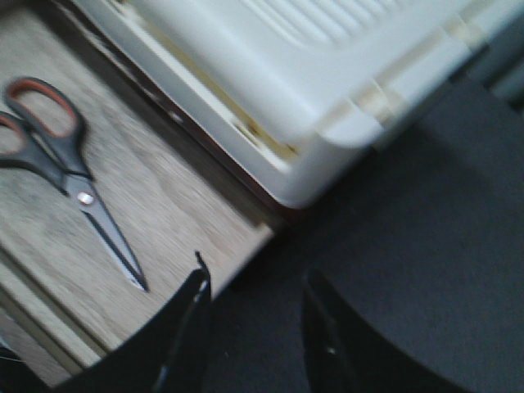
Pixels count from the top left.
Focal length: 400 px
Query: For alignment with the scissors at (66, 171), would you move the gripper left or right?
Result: left
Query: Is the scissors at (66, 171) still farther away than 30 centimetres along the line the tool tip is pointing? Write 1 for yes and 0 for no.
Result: 0
